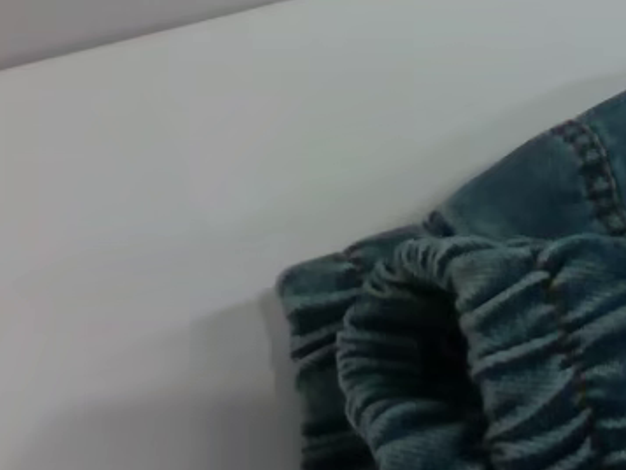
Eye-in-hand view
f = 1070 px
Where along the depth axis is the spot at pixel (220, 209), counting from the camera? -> Depth: 320 millimetres.
Give me the range from the camera to the spot at pixel (20, 53). -> Somewhere near 341 millimetres.
Tell me how far into the scene the table at (6, 288) sits, measured from the camera. -> Around 302 millimetres.
Do you think the spot at pixel (76, 437) or the spot at pixel (92, 160) is closer to the camera? -> The spot at pixel (76, 437), by the look of it.
Compute the norm of the vector from the table at (6, 288) to the spot at pixel (111, 6). -> Approximately 98 millimetres.
